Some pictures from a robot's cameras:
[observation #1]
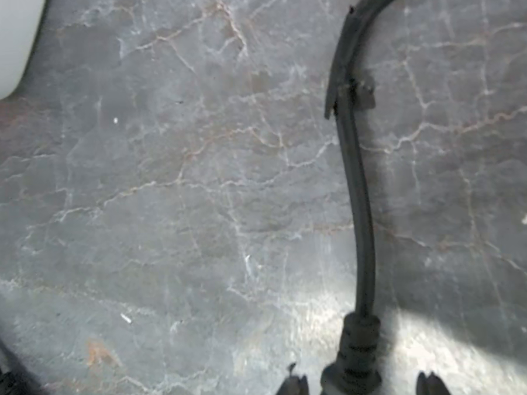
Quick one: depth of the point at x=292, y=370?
roughly 136 mm
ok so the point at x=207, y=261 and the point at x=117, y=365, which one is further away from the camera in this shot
the point at x=117, y=365
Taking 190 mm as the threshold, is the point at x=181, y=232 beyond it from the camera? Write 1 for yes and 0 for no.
0
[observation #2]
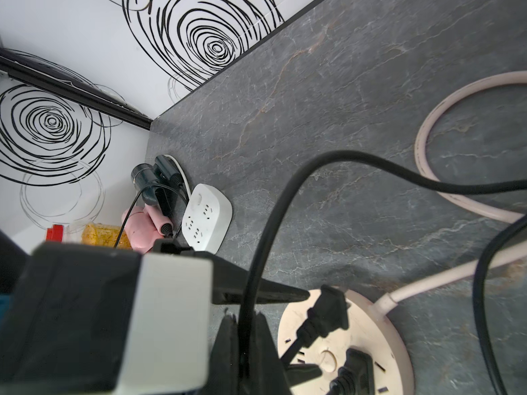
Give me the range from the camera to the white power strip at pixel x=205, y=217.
roughly 356 mm
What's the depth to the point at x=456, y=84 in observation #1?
roughly 88 mm
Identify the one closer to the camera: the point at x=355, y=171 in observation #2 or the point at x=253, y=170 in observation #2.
the point at x=355, y=171 in observation #2
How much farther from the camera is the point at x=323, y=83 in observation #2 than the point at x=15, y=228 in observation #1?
85 mm
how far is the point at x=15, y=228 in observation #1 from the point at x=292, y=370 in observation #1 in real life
roughly 135 mm
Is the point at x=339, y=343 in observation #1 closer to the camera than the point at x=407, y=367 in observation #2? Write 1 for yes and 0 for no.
1
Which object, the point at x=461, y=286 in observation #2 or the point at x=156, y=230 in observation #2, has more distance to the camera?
the point at x=156, y=230 in observation #2
